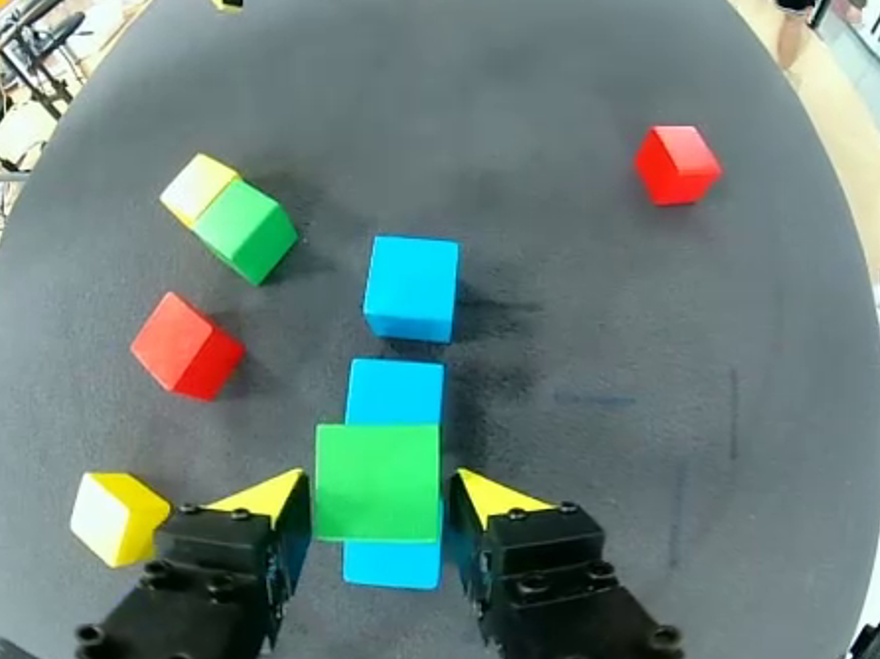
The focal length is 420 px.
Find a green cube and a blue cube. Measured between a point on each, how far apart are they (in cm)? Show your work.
Green cube: pixel (373, 468), depth ≈ 9.3 cm
Blue cube: pixel (409, 300), depth ≈ 14.0 cm
Gap in the image plane ≈ 4.2 cm
Depth gap = 14.0 - 9.3 = 4.7 cm
Total distance = √(gap in the image plane² + depth gap²) = √(4.2² + 4.7²) = 6.3 cm
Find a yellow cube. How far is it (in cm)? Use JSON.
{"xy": [115, 517], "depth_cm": 12.3}
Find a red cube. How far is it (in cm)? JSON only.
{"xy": [180, 348], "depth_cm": 14.2}
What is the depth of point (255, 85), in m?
0.23
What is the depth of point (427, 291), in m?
0.14
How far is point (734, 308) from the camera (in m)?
0.15
